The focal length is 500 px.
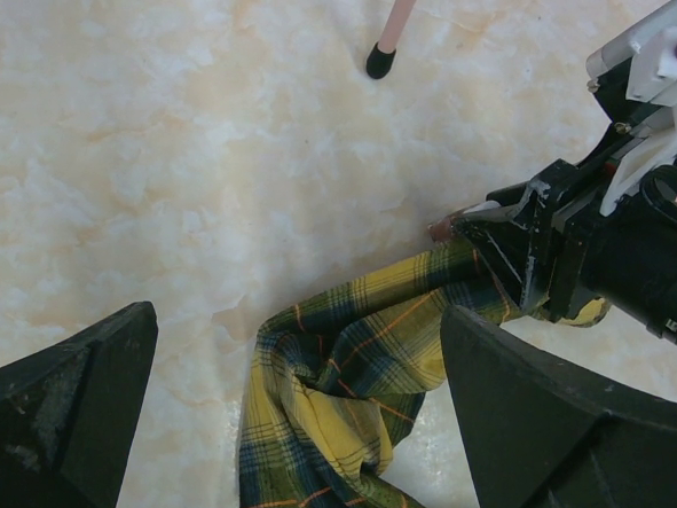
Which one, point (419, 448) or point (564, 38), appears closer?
point (419, 448)

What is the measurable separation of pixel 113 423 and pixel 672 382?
1.534ft

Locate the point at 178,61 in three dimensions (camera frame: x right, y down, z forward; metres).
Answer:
(-0.123, -0.147, 0.367)

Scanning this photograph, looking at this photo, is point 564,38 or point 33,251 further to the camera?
point 564,38

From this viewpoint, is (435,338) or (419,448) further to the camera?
(419,448)

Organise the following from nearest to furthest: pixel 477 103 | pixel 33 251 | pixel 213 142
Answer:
pixel 33 251, pixel 213 142, pixel 477 103

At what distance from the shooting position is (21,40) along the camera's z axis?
0.339 m

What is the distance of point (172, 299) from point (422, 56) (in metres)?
0.284

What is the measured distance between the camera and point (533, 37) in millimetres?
455

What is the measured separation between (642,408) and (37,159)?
371mm

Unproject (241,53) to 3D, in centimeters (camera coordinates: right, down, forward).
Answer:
(-7.7, -15.7, 38.1)

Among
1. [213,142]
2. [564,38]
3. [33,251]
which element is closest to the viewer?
[33,251]

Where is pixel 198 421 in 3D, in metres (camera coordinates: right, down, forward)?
(-0.097, 0.115, 0.333)

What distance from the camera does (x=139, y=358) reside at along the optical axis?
0.131m

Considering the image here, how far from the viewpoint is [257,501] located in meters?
0.304

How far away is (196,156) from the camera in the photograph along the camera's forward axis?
36.0 centimetres

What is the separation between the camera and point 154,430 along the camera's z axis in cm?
32.4

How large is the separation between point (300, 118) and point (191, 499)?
0.939 feet

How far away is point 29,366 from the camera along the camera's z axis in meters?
0.090

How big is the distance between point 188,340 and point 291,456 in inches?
4.27

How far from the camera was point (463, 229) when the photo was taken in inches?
13.58

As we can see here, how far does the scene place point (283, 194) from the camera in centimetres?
37.3

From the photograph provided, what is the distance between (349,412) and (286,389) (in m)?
0.050
